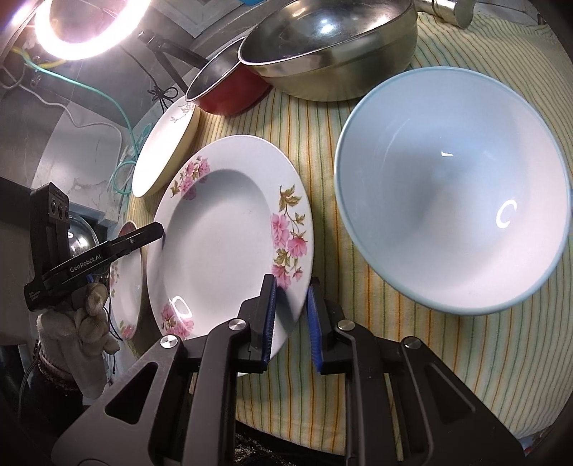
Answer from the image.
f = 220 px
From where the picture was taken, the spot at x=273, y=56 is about 6.2 inches away.
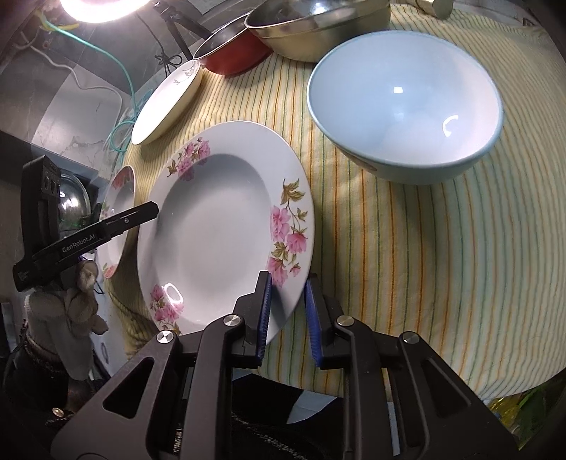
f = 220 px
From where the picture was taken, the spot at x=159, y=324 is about 6.5 inches away.
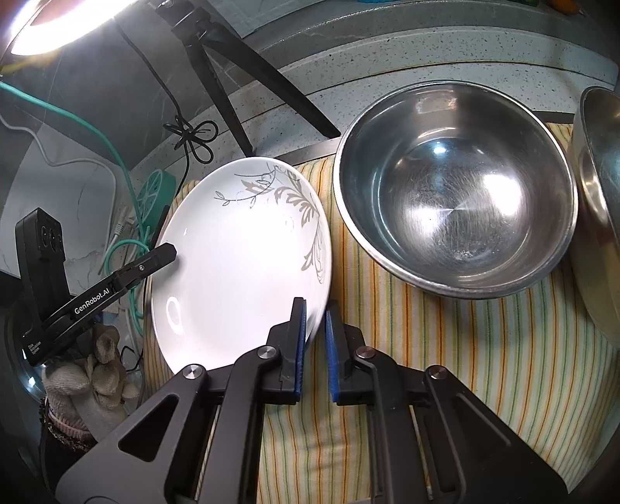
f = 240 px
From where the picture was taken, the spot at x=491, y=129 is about 3.4 inches away.
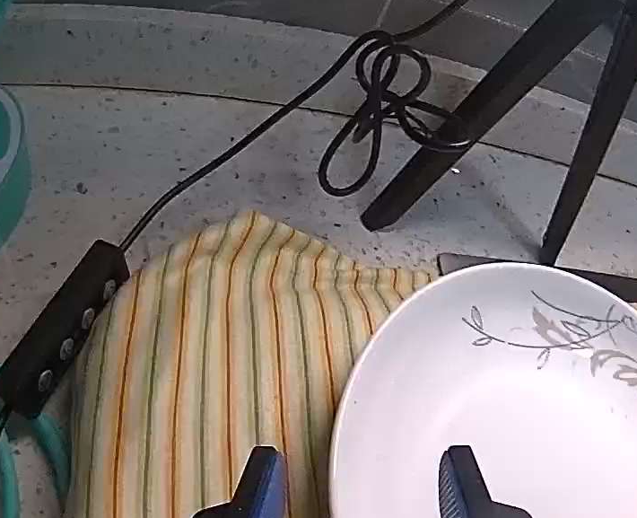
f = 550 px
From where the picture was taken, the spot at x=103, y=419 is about 6.0 inches away.
